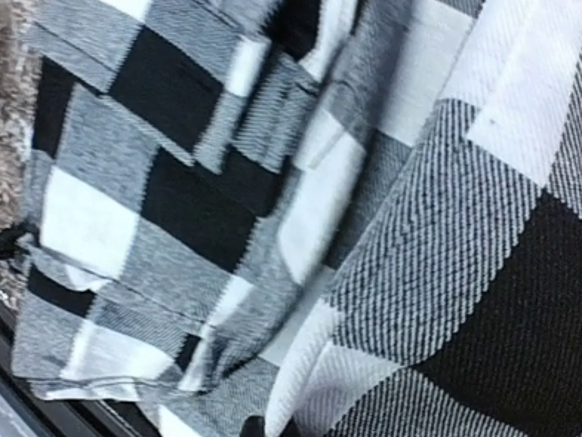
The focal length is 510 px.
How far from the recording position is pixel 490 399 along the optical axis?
103 mm

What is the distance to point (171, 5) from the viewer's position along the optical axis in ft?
0.434

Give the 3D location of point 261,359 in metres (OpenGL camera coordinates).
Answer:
(-0.009, -0.043, -0.151)

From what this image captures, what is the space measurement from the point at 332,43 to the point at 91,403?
181 millimetres

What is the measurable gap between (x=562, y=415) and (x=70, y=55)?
0.568 feet

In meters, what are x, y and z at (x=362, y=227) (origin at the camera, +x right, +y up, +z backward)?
(0.018, -0.002, -0.128)

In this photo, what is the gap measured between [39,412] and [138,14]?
0.664 ft

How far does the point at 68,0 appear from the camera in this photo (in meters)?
0.143

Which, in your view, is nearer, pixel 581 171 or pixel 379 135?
pixel 581 171

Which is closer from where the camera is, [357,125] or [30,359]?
[357,125]

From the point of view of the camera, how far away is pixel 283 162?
0.425 ft

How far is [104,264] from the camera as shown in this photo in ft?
0.549

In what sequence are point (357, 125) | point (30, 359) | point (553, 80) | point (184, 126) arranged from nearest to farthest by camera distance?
point (553, 80) → point (357, 125) → point (184, 126) → point (30, 359)

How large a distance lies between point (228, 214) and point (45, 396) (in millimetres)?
99

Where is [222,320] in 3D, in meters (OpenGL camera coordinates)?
(-0.020, -0.030, -0.148)

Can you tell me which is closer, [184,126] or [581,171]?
[581,171]

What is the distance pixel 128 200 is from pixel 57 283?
0.047 meters

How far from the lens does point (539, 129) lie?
9.9 centimetres

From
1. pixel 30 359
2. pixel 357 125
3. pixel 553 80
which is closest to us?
pixel 553 80

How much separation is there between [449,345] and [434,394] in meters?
0.012

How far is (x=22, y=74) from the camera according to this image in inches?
7.53

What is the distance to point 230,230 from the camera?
0.148m

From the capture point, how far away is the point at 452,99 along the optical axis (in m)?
0.101
